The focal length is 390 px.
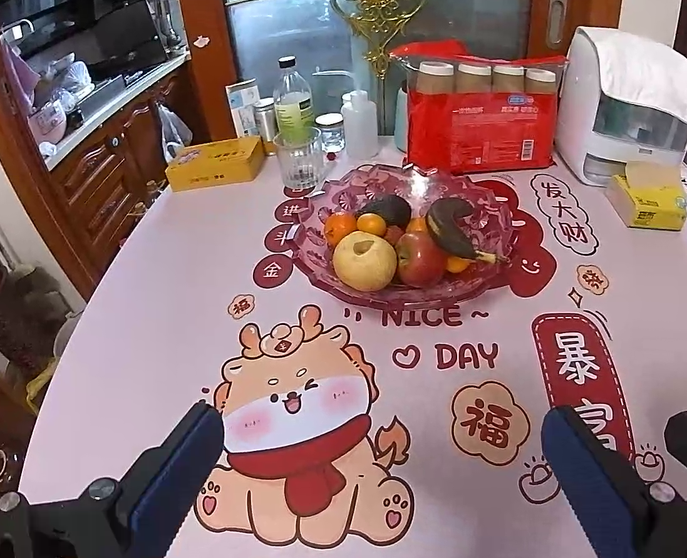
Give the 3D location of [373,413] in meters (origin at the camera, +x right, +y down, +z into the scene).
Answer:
(0.028, 0.131, 0.360)

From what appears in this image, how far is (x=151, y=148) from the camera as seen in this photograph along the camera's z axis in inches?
66.48

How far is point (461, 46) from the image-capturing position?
0.532 meters

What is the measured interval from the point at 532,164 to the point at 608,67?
0.245 meters

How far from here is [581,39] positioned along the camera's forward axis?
0.478m

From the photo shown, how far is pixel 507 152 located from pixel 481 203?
0.204 m

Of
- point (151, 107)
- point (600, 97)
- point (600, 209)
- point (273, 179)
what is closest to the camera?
point (600, 97)

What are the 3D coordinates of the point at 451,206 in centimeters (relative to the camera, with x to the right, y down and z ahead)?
(13.0, -8.9, 45.1)

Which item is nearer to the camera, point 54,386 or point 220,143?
point 54,386

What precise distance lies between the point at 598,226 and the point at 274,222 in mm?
522

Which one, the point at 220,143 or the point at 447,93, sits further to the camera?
the point at 220,143

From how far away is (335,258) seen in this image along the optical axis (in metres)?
0.429

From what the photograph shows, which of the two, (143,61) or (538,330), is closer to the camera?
(538,330)

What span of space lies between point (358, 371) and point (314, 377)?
0.153ft

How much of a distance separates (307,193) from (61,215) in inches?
40.36

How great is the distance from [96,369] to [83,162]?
120.6 centimetres

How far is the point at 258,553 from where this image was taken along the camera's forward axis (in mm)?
271

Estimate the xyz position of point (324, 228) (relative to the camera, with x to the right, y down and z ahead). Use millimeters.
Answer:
(-26, -66, 502)

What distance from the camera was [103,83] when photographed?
1.354m

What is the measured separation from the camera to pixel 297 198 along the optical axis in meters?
0.630

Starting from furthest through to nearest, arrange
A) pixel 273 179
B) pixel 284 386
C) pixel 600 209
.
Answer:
pixel 273 179 → pixel 600 209 → pixel 284 386

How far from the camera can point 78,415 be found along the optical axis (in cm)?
38.0

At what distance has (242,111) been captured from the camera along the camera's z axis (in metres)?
0.729
